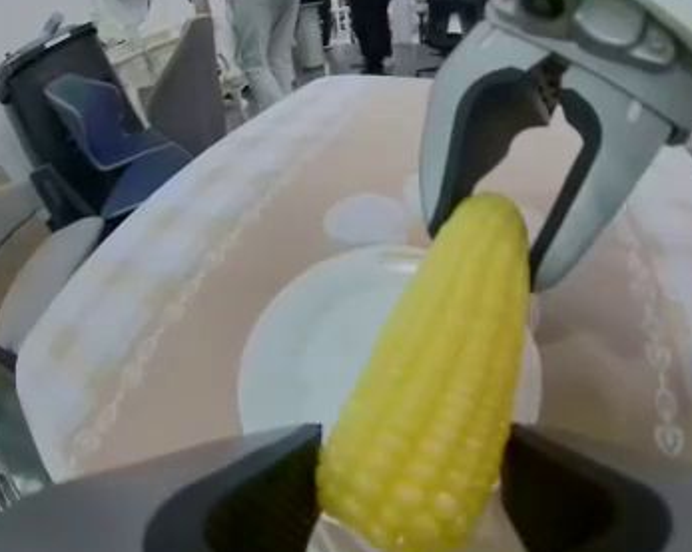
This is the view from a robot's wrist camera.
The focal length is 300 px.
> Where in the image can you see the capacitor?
I can't see the capacitor here.
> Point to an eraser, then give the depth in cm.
This image doesn't seem to have an eraser in it.
